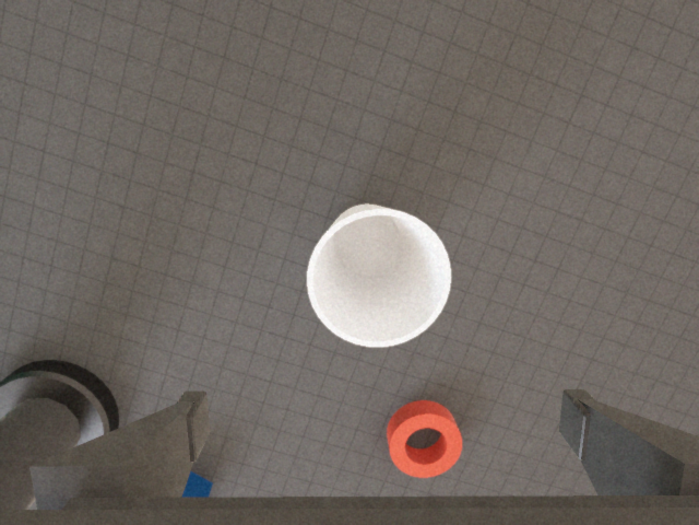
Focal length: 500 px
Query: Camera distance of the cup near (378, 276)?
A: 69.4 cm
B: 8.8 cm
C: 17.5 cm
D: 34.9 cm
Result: D: 34.9 cm
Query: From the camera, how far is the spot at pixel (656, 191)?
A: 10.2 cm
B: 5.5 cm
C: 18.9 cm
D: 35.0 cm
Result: D: 35.0 cm
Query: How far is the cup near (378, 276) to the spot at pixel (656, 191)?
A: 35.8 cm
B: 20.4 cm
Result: B: 20.4 cm
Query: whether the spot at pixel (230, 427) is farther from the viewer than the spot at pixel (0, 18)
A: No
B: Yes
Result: B: Yes
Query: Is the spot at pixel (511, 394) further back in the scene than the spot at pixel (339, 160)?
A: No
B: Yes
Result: B: Yes
